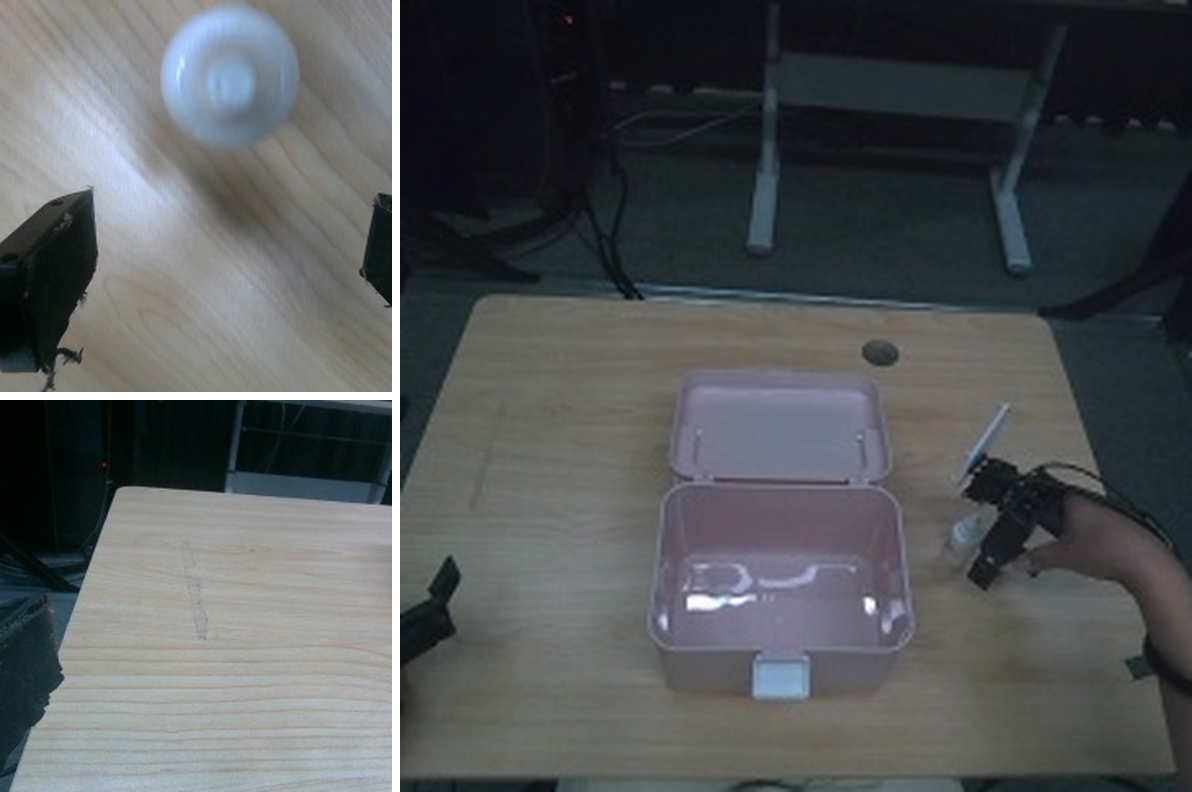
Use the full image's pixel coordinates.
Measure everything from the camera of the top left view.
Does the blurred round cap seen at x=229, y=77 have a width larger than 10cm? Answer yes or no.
no
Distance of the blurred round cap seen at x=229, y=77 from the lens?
approx. 123mm
